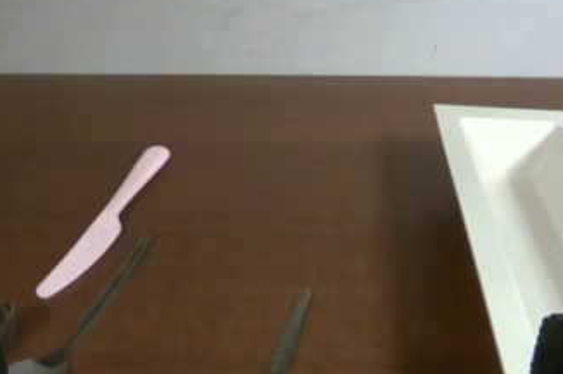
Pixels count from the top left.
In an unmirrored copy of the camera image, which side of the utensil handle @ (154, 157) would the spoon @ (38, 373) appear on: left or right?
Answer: left
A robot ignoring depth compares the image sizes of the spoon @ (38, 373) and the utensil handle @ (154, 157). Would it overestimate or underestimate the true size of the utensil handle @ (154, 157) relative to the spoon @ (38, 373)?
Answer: underestimate
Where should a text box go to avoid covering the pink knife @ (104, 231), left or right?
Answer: right
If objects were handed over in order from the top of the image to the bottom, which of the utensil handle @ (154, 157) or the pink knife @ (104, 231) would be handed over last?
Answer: the pink knife
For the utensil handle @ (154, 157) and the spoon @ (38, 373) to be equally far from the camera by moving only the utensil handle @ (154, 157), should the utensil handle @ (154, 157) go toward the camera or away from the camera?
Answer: toward the camera
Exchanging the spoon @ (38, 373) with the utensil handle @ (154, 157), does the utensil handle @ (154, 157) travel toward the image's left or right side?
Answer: left
